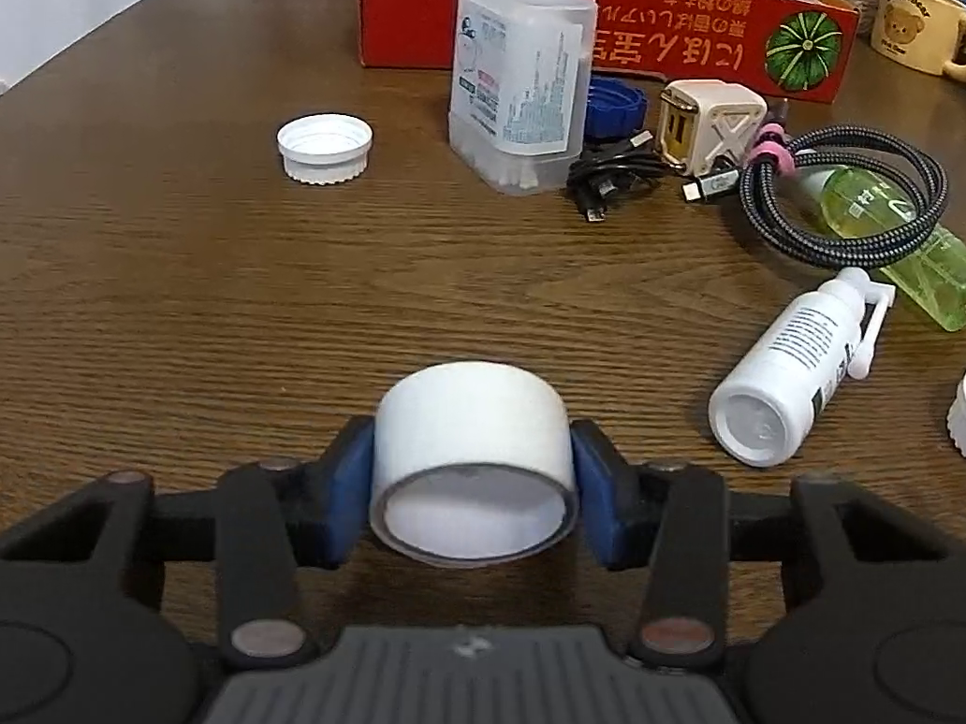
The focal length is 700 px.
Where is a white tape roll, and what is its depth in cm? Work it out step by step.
Pixel: (471, 425)
Edge pixels: (373, 463), (573, 463)
Size in pixels = 573 - 373 = 200 px
Actual size ≈ 3.9 cm
Depth = focal length · actual size / size in pixels = 700 · 3.9 / 200 = 13.7 cm
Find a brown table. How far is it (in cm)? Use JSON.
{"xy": [106, 294], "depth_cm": 22.3}
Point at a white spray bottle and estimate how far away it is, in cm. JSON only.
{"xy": [798, 378], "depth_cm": 17.1}
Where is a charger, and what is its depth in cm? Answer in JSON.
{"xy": [709, 116], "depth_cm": 29.8}
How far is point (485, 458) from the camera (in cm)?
12.3
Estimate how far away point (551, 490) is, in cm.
13.5
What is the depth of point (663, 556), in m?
0.077
